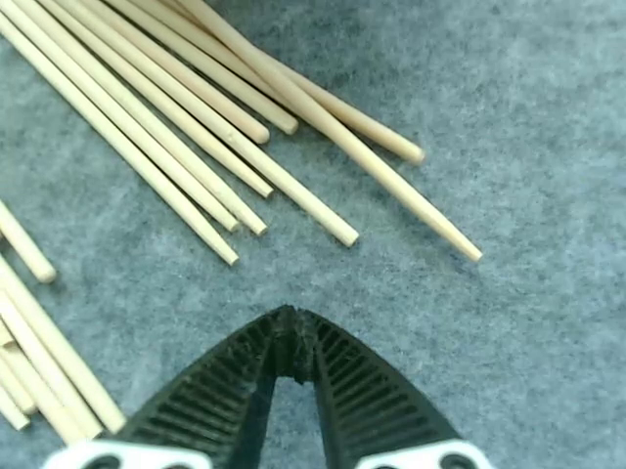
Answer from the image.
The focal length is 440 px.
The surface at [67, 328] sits 14.4 cm from the camera.
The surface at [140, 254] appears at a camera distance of 14.7 cm.
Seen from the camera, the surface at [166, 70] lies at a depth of 15.4 cm.
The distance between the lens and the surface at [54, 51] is 15.9 cm.
